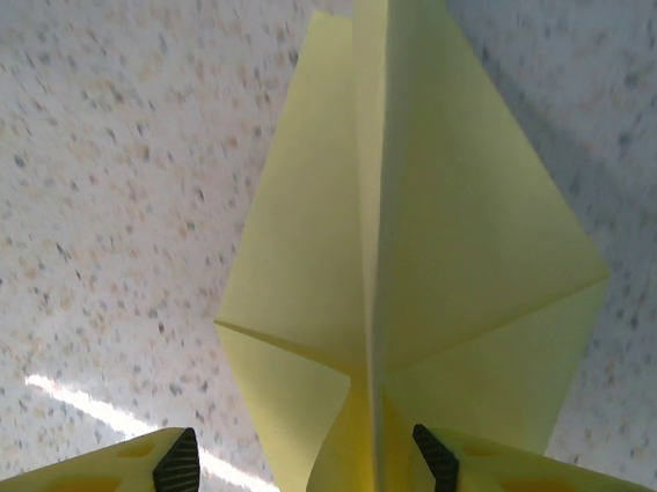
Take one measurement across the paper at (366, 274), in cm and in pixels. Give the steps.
True size ≈ 11.0 cm
Opposite edges: (242, 235), (582, 343)
Size in pixels = √((582 - 242)² + (343 - 235)²) = 357 px
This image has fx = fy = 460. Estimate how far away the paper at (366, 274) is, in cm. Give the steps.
Distance = focal length × true size / size in pixels = 460 × 11.0 / 357 = 14.2 cm
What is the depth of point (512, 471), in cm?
7.0
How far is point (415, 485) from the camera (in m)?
0.087
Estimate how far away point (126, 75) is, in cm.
14.7
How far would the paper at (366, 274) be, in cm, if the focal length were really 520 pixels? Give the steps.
Distance = focal length × true size / size in pixels = 520 × 11.0 / 357 = 16.0 cm
